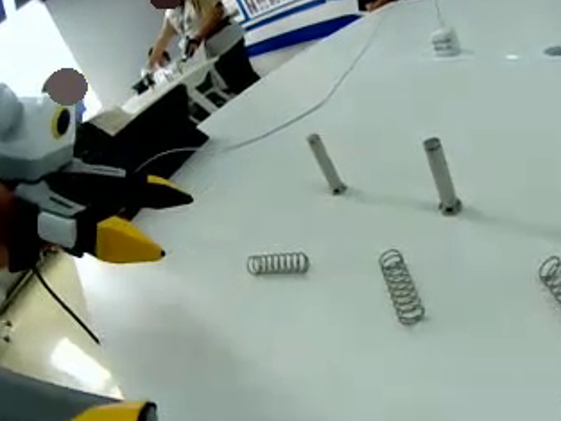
The pins located at (440, 174) appears at a camera distance of 9.2 inches.
Measured from the camera, the closer of point (296, 183) and point (294, 407) is point (294, 407).
The nearer to the camera, of the springs located at (402, 285) and point (241, 147), is the springs located at (402, 285).
The nearer to the camera, of point (389, 240) and point (248, 142), is point (389, 240).
Between point (474, 334) and point (198, 248), the object deeper in the scene is point (198, 248).
As the crow flies, the pins located at (440, 174) to the springs located at (402, 285) is 3.1 inches.
The 3D distance between point (474, 334) and point (296, 183) comes to 10.0 inches.
